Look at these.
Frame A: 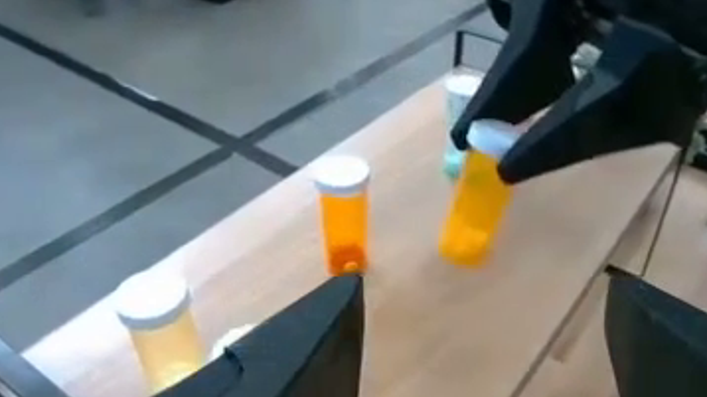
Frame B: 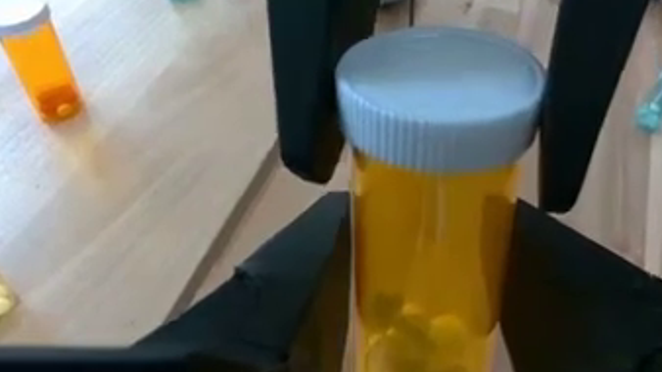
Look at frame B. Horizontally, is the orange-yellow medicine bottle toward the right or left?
left
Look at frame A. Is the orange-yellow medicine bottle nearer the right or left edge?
right
